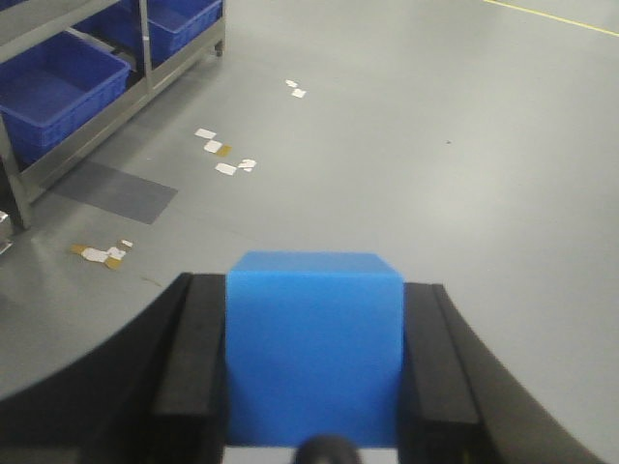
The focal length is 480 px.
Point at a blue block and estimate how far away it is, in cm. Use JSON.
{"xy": [314, 319], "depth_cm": 10.0}
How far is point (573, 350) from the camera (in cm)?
125.7
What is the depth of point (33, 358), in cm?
107.2
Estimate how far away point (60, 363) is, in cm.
107.5
